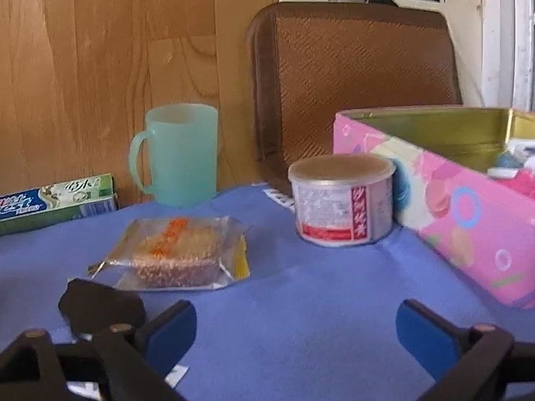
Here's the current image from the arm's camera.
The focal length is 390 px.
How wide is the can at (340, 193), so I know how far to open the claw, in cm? The width across the can at (340, 193) works out to 7.5 cm.
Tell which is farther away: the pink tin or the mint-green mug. Of the pink tin and the mint-green mug, the one sitting further away is the mint-green mug.
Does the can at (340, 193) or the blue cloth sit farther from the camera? From the camera's viewpoint, the farther of the can at (340, 193) and the blue cloth is the can.
